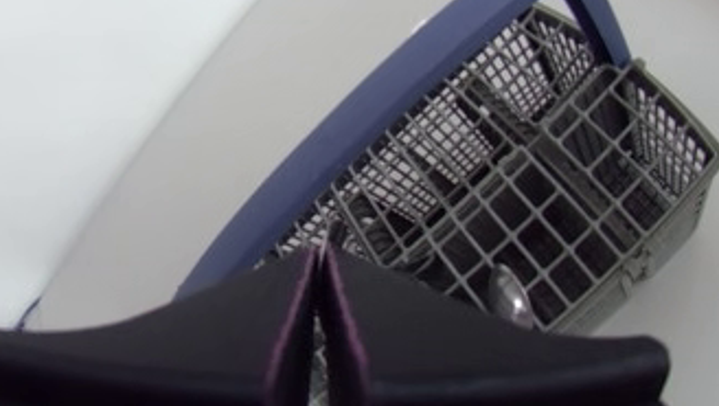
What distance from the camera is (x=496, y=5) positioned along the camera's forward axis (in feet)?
0.468

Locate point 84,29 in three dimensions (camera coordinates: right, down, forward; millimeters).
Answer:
(-338, -206, 517)

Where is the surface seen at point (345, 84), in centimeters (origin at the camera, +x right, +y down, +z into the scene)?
(-1.3, -11.4, 47.0)

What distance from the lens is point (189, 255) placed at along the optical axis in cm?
52.0

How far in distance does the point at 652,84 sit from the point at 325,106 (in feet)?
1.085

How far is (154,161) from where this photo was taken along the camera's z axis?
0.625m

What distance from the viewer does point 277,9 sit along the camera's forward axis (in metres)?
0.580

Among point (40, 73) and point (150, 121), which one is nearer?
point (40, 73)

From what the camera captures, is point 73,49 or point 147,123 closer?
point 73,49

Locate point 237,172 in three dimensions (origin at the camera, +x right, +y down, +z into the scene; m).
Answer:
(-0.129, -0.031, 0.518)

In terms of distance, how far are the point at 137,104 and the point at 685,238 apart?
0.642 metres

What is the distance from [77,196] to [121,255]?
140mm

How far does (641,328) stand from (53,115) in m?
0.674

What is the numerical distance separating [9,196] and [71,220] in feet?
0.356

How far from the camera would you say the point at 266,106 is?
0.529m

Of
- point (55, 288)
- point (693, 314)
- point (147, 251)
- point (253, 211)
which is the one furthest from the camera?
point (55, 288)

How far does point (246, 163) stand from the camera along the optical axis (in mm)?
516

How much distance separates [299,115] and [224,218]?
5.24 inches

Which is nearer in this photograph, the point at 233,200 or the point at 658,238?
the point at 658,238

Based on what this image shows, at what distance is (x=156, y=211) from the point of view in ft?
1.918

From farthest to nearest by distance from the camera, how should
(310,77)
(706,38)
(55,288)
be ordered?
(55,288)
(310,77)
(706,38)

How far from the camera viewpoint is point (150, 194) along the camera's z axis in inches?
23.88

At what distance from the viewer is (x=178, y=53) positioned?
2.007 feet
